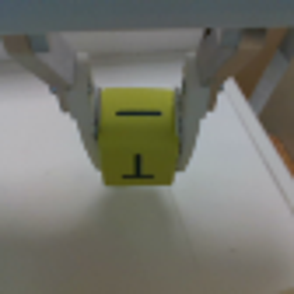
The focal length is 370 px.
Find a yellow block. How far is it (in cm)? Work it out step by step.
Pixel: (138, 141)
Edges: (99, 136), (173, 136)
Apparent size = 173 - 99 = 74 px
Physical size ≈ 3.4 cm
Depth = focal length × physical size / apparent size = 370 × 3.4 / 74 = 17.0 cm
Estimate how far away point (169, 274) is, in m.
0.200
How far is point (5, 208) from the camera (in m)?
0.210
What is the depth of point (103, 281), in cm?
19.3
